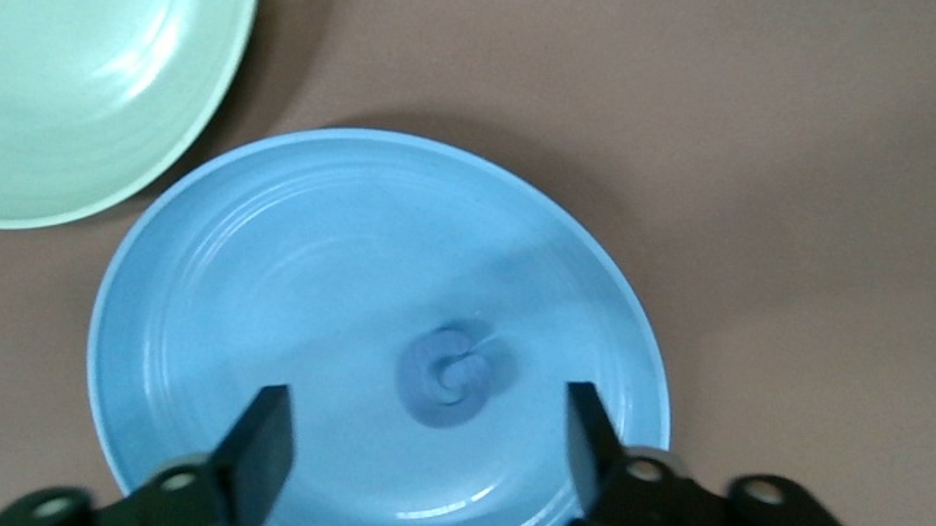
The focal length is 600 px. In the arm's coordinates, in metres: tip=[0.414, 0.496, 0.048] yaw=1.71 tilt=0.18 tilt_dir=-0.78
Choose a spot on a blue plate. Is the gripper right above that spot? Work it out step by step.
Blue plate: at (278, 276)
Spot straight below the gripper: (458, 317)
Error right in the image ≈ -0.068 m
Error up in the image ≈ 0.013 m
Image right, in the arm's axes = (cos(yaw), sin(yaw)) = (cos(1.71), sin(1.71)) = (-0.139, 0.990)
Image up, in the arm's axes = (-sin(yaw), cos(yaw)) = (-0.990, -0.139)
Move = error right * image right + error up * image up = -0.068 * (-0.139, 0.990) + 0.013 * (-0.990, -0.139) = (-0.003, -0.069) m
Target = tip + move = (0.414, 0.496) + (-0.003, -0.069) = (0.411, 0.427) m
Length of the move = sqrt((-0.003)^2 + (-0.069)^2) = 0.069 m
Lined up (within 0.02 m)? 0.069 >= 0.02, so no
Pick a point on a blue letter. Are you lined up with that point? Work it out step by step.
Blue letter: at (452, 371)
Spot straight below the gripper: (458, 317)
Error right in the image ≈ -0.002 m
Error up in the image ≈ -0.020 m
Image right, in the arm's axes = (cos(yaw), sin(yaw)) = (cos(1.71), sin(1.71)) = (-0.139, 0.990)
Image up, in the arm's axes = (-sin(yaw), cos(yaw)) = (-0.990, -0.139)
Move = error right * image right + error up * image up = -0.002 * (-0.139, 0.990) + (-0.020) * (-0.990, -0.139) = (0.020, 0.001) m
Target = tip + move = (0.414, 0.496) + (0.020, 0.001) = (0.434, 0.497) m
Length of the move = sqrt(0.020^2 + 0.001^2) = 0.02002 m
Lined up (within 0.02 m)? 0.02002 >= 0.02, so no
